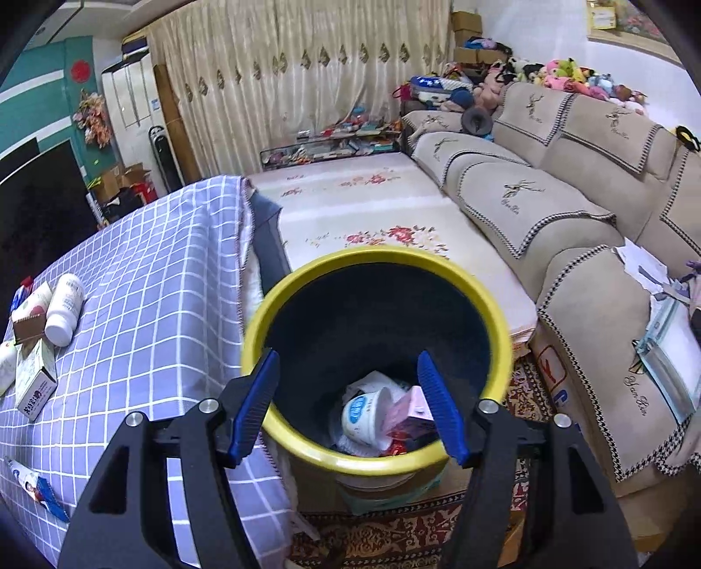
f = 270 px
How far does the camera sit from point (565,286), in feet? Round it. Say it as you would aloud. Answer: two feet
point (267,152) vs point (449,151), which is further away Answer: point (267,152)
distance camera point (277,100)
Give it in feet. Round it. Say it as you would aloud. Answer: seven feet
